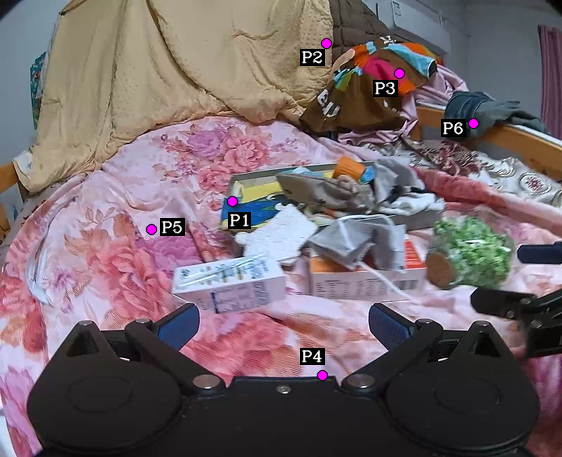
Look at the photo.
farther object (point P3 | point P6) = point P3
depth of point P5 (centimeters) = 38
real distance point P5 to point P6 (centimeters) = 73
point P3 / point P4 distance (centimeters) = 81
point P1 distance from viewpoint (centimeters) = 44
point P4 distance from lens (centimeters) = 18
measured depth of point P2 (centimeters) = 74
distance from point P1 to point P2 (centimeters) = 75
